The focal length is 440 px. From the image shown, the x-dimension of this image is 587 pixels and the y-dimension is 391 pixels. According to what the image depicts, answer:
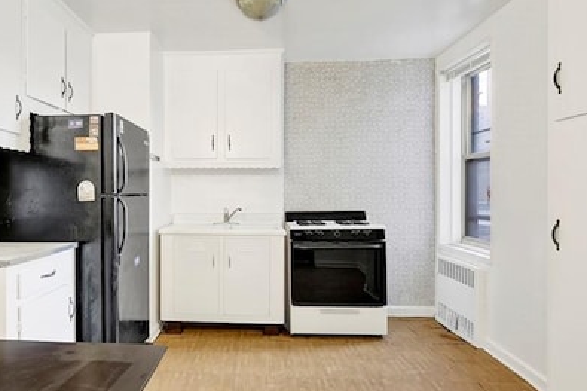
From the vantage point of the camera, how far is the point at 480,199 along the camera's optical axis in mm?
3990

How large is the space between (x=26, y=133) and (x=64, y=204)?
1.50 feet

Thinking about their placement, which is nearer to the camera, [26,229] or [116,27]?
[26,229]

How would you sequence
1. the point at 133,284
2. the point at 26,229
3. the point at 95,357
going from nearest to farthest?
1. the point at 95,357
2. the point at 26,229
3. the point at 133,284

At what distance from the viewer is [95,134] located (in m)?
2.38

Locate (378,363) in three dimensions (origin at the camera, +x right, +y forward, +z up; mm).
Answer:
(565, 3171, -1167)

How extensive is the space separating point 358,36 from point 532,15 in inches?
46.6

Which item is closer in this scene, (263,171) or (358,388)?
(358,388)

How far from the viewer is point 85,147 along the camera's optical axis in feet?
7.79

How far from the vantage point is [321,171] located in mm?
4322

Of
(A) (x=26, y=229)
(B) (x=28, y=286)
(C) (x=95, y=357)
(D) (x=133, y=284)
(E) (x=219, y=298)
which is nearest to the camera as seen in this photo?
(C) (x=95, y=357)

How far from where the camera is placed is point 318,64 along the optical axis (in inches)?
170

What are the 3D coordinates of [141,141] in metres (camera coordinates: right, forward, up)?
(-1.08, 2.99, 0.38)

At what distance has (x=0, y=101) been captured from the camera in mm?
2023

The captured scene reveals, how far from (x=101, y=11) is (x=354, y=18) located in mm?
1792

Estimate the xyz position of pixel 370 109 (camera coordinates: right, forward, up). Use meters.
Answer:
(0.70, 4.34, 0.82)

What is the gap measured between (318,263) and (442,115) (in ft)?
6.00

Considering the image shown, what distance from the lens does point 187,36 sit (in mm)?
3475

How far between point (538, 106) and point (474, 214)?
140cm

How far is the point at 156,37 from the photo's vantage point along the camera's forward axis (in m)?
3.48

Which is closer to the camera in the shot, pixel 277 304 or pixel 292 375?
pixel 292 375

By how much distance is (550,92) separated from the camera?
2163 millimetres

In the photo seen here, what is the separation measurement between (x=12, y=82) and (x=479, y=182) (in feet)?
11.8
